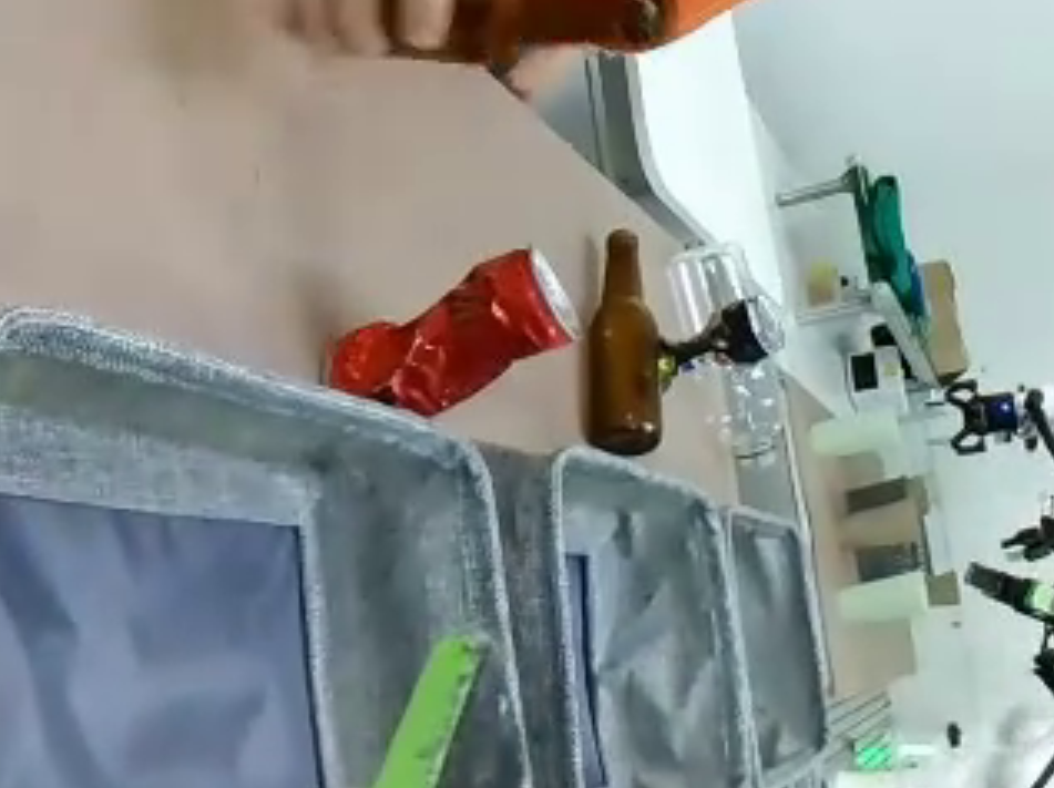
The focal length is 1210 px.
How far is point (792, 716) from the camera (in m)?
1.074
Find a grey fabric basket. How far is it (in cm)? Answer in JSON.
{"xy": [44, 420], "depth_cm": 38.0}
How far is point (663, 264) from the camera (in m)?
1.201
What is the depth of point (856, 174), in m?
2.284
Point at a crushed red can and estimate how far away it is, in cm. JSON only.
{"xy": [503, 317], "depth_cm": 55.3}
